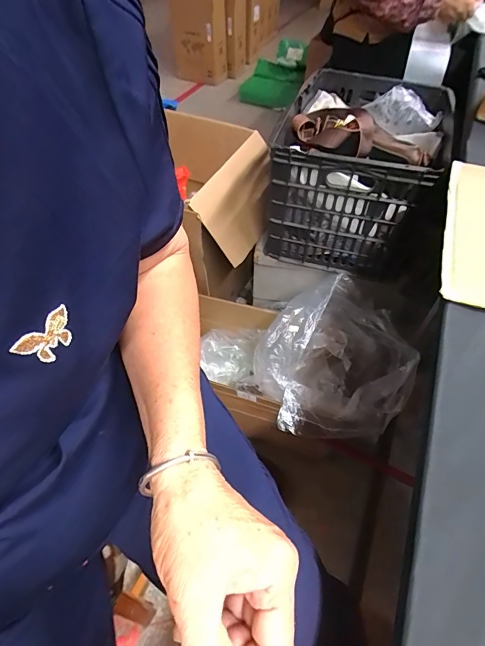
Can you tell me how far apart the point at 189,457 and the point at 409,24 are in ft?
4.084

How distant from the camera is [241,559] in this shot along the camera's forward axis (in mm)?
191

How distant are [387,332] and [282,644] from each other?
664 mm

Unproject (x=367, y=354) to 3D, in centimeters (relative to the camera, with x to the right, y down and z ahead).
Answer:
(28.3, 7.2, 82.1)

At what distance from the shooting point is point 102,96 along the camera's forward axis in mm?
165

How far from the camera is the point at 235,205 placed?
90.8cm

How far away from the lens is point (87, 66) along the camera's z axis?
6.18 inches

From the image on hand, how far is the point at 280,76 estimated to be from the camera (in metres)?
2.174

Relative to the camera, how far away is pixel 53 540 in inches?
10.25

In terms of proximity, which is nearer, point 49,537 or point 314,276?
point 49,537

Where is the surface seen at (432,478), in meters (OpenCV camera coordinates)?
(0.149, 0.122, 0.285)

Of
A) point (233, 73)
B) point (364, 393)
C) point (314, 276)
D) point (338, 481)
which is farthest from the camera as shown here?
point (233, 73)

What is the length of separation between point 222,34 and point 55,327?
2.815 metres

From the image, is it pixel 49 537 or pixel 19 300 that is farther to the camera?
pixel 49 537

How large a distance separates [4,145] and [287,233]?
2.412 feet

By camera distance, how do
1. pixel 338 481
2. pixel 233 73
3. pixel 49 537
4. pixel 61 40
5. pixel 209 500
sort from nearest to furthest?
pixel 61 40 < pixel 209 500 < pixel 49 537 < pixel 338 481 < pixel 233 73

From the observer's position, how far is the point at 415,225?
73.0 cm

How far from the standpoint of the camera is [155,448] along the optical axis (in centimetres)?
23.3

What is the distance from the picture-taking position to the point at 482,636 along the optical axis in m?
0.222

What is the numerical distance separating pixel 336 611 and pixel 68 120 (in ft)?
1.581

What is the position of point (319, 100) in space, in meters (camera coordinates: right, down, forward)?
(0.178, -0.518, 0.845)

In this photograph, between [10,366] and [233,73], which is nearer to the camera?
[10,366]

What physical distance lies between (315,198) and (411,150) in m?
0.197
